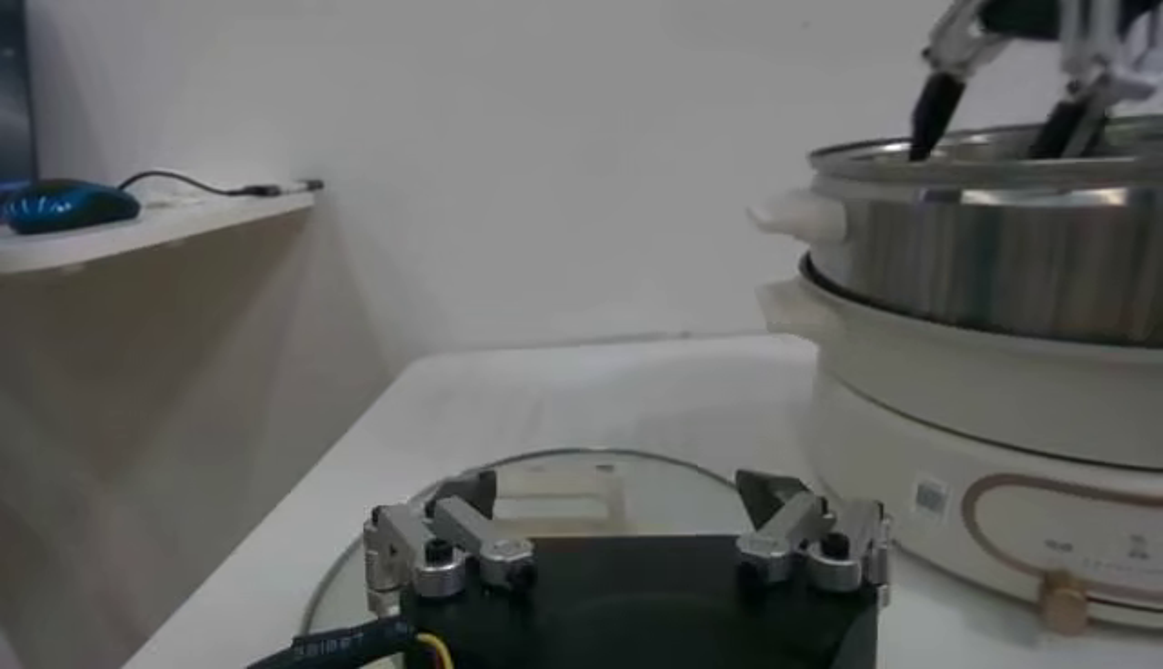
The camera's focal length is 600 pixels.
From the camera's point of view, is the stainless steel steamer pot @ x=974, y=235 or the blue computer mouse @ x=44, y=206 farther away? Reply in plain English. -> The blue computer mouse, it's more distant.
